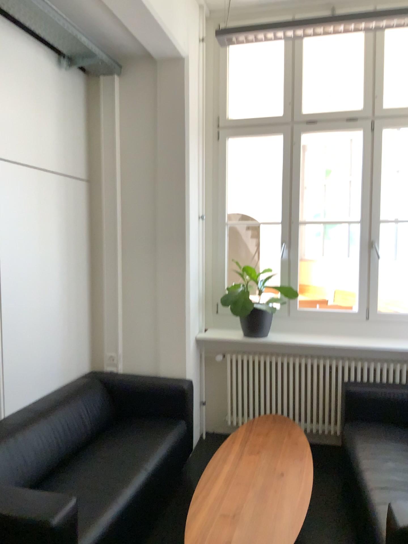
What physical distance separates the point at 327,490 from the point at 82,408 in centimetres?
164

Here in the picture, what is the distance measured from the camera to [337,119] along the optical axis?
3.64 metres

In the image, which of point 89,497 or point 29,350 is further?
point 29,350

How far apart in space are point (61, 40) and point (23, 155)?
78 centimetres

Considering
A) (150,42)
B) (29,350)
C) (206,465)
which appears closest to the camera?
(206,465)

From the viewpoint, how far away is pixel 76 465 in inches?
98.5

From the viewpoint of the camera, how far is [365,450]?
8.57ft

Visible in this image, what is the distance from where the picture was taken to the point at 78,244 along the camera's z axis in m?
3.49

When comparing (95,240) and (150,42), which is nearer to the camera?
(150,42)

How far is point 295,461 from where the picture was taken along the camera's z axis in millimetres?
2648

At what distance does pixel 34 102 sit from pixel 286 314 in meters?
2.44

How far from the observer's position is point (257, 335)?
3.67 metres

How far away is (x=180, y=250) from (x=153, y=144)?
846mm

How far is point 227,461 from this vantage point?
8.57 feet

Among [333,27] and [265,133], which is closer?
[333,27]

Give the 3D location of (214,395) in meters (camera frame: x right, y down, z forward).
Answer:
(0.10, 1.10, 3.88)

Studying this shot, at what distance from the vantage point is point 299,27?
2.39m

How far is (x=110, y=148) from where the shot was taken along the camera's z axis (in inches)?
138

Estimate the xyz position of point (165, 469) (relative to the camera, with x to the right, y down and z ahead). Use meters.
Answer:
(-0.24, 1.29, 2.88)

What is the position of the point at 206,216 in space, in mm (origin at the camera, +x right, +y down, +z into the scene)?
(26, -428, 3947)

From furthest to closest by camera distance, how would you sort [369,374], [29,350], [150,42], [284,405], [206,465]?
[284,405] → [369,374] → [150,42] → [29,350] → [206,465]

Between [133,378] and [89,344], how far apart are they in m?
0.50

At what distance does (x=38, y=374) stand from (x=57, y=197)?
120 cm
